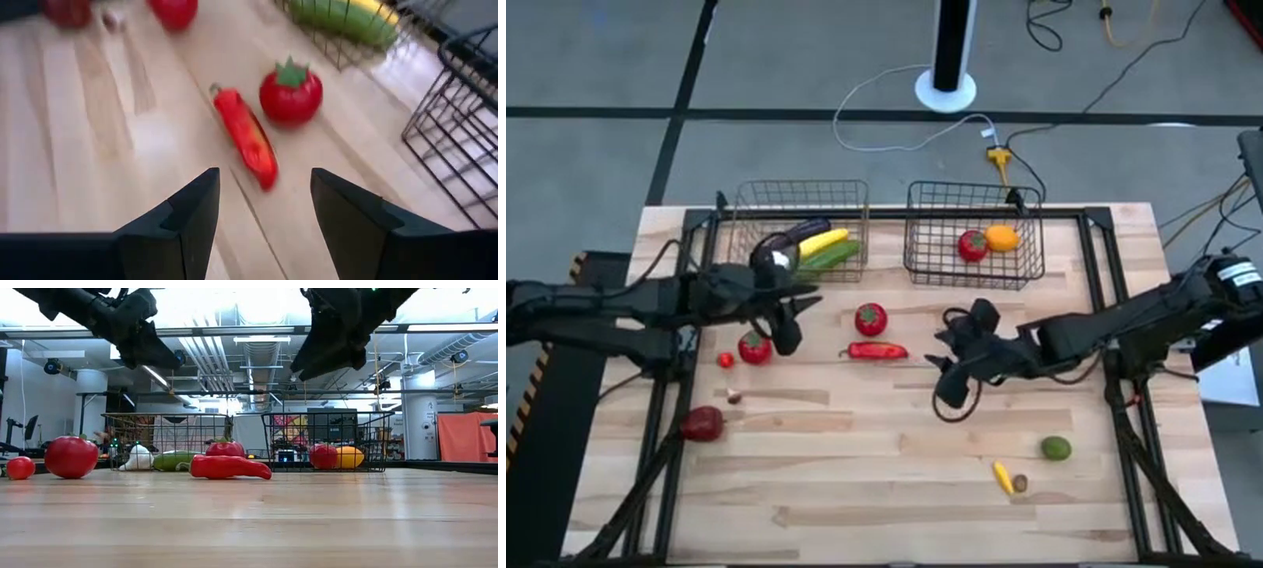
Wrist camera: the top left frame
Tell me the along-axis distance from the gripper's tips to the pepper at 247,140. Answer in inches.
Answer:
5.7in
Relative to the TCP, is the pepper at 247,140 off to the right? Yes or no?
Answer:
no
